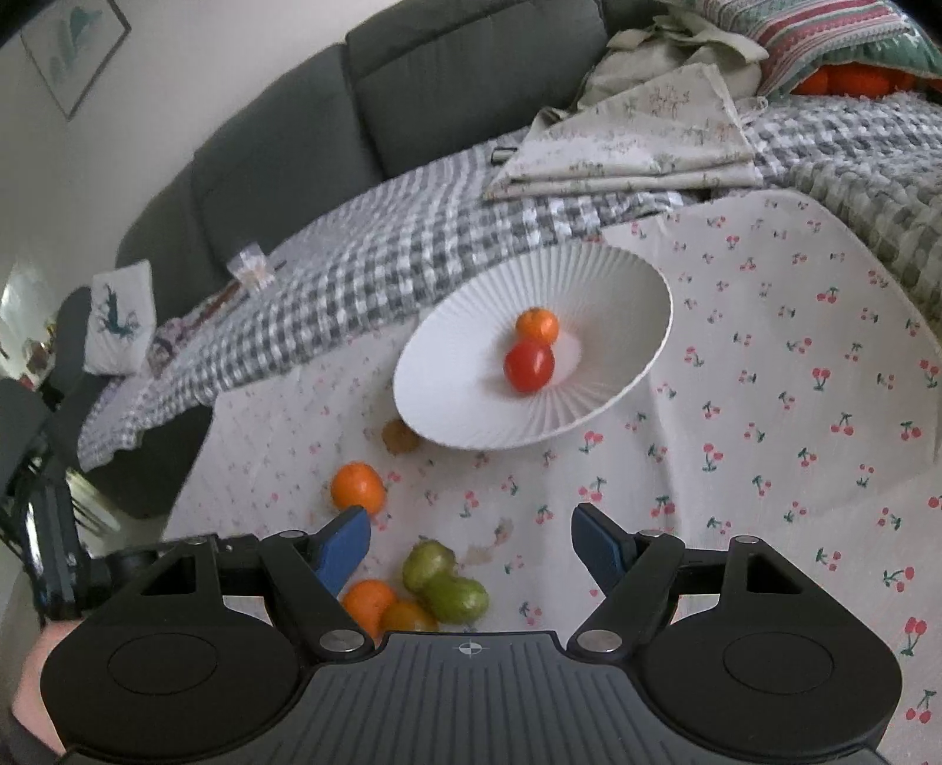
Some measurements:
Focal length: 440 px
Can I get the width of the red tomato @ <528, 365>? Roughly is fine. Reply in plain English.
Width-wise, the red tomato @ <528, 365> comes in at 4 cm.

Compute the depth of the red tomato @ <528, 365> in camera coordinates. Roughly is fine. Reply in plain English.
The camera sees the red tomato @ <528, 365> at a depth of 30 cm.

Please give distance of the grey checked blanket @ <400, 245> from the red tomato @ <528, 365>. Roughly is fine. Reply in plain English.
Measured point to point, the grey checked blanket @ <400, 245> and the red tomato @ <528, 365> are 29 cm apart.

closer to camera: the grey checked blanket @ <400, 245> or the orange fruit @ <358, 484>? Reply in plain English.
From the camera's viewpoint, the closer of the grey checked blanket @ <400, 245> and the orange fruit @ <358, 484> is the orange fruit.

